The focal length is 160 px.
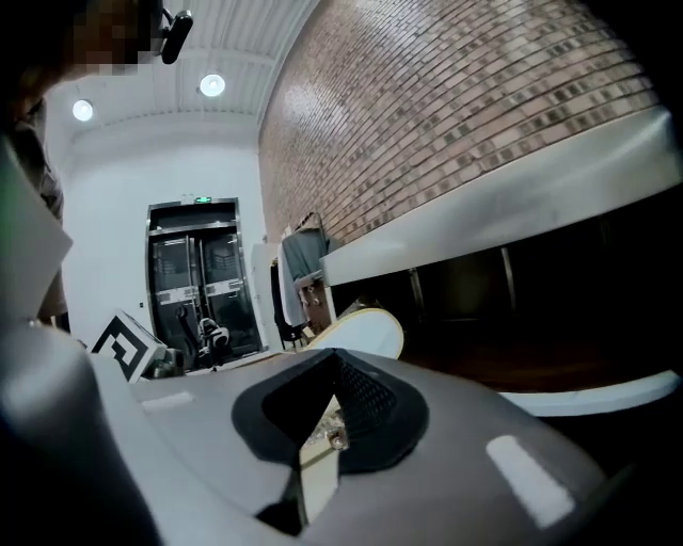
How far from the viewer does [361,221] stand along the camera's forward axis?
985 mm

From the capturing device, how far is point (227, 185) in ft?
9.380

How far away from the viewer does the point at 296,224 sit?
181.8cm

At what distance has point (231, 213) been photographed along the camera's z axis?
2943 millimetres

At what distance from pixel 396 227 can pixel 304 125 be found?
1921mm

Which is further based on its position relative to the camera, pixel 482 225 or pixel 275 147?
pixel 275 147

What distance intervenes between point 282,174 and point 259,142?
2.510 meters

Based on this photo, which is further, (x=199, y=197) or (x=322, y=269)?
(x=199, y=197)

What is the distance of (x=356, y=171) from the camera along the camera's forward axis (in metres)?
0.929

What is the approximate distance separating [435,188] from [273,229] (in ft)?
8.667

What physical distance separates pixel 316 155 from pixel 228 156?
11.069 feet

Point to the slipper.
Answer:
(368, 325)

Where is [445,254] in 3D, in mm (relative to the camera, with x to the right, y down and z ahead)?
(136, -22, 184)

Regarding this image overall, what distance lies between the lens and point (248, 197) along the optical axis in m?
3.126

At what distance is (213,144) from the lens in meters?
2.665

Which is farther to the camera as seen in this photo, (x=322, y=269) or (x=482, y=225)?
(x=322, y=269)

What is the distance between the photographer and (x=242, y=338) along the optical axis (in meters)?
2.724

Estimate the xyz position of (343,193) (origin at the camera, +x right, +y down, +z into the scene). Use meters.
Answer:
(0.030, -0.556, 1.076)
